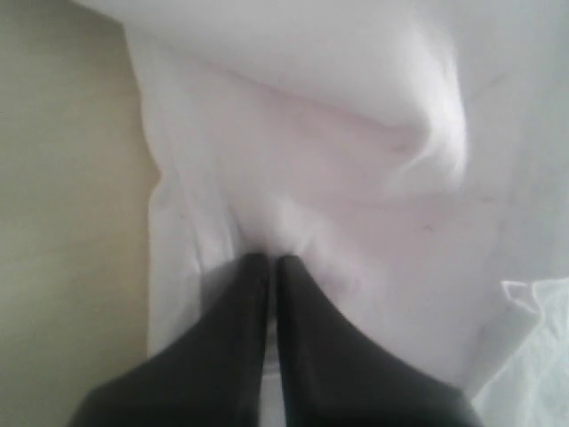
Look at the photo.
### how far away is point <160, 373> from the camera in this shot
Approximately 62 millimeters

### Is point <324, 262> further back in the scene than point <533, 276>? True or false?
False

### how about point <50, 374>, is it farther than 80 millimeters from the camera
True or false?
True

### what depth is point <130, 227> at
Approximately 116 millimeters

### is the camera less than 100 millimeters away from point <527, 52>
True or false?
False

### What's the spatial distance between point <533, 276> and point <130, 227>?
Approximately 169 millimeters

